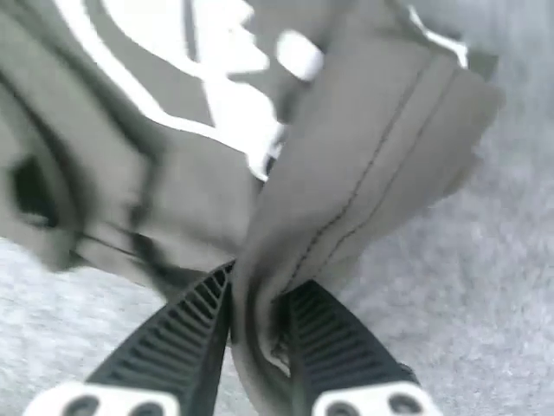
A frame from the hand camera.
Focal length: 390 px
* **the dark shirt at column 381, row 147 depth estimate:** 4 in
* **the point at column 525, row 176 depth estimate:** 6 in
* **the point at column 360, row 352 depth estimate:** 4 in
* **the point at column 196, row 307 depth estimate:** 4 in
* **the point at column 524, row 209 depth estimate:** 6 in
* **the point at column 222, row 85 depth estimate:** 5 in
